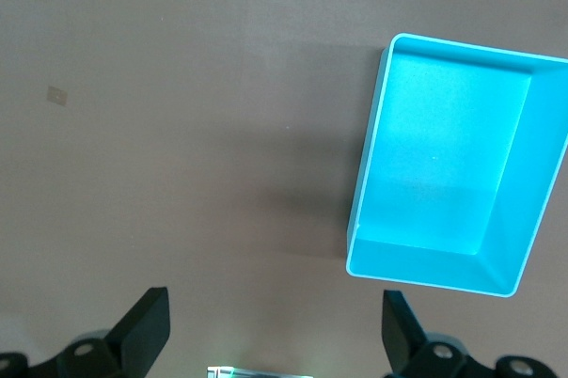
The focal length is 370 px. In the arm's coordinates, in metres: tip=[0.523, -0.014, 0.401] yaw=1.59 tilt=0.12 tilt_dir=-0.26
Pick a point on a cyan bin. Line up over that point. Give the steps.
Cyan bin: at (557, 166)
Going straight down, the gripper lands at: (302, 145)
Error right in the picture ≈ 0.319 m
Error up in the picture ≈ -0.012 m
Picture right, in the arm's axes = (cos(yaw), sin(yaw)) = (cos(1.59), sin(1.59)) = (-0.019, 1.000)
Picture up, in the arm's axes = (-sin(yaw), cos(yaw)) = (-1.000, -0.019)
Move = error right * picture right + error up * picture up = 0.319 * (-0.019, 1.000) + (-0.012) * (-1.000, -0.019) = (0.006, 0.319) m
Target = tip + move = (0.523, -0.014) + (0.006, 0.319) = (0.529, 0.305) m
Distance to move = sqrt(0.006^2 + 0.319^2) = 0.319 m
Lined up before moving (within 0.02 m)? 0.319 >= 0.02, so no
